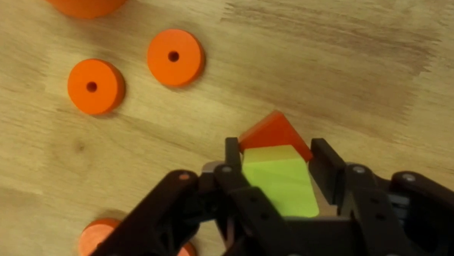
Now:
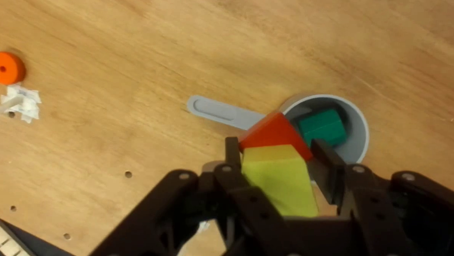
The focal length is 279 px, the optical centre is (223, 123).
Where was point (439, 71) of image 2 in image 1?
out of view
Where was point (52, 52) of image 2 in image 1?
hidden
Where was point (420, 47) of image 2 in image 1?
out of view
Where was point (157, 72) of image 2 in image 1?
hidden
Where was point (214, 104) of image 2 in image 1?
out of view
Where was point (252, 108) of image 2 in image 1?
out of view
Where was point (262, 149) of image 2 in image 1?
moved
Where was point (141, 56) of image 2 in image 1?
hidden
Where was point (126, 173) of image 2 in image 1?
out of view
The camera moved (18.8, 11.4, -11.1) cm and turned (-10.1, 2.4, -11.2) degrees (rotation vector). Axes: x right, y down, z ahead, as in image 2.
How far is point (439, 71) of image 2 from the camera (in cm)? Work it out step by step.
Same point in image 1: out of view, so can't triangulate
Depth by eye: about 29.0 cm
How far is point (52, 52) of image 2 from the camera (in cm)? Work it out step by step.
Same point in image 1: hidden, so can't triangulate
Depth by eye: about 31.8 cm
